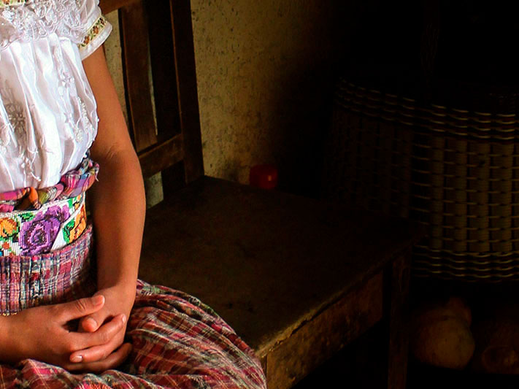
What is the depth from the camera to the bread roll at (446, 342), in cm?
204.9
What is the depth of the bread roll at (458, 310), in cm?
215.2
